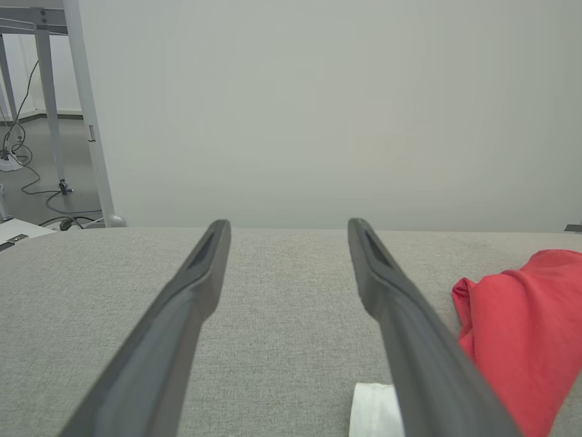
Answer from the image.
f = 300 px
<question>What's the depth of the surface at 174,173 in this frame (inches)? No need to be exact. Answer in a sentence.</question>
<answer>The surface at 174,173 lies at roughly 24 in from the camera.</answer>
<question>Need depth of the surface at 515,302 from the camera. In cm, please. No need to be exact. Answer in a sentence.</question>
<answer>Looking through the camera, the surface at 515,302 is about 26 cm away.</answer>
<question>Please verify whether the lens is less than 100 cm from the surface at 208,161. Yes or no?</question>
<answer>yes</answer>
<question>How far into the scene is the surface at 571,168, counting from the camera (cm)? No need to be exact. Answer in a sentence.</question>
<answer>The distance between the lens and the surface at 571,168 is 65 cm.</answer>
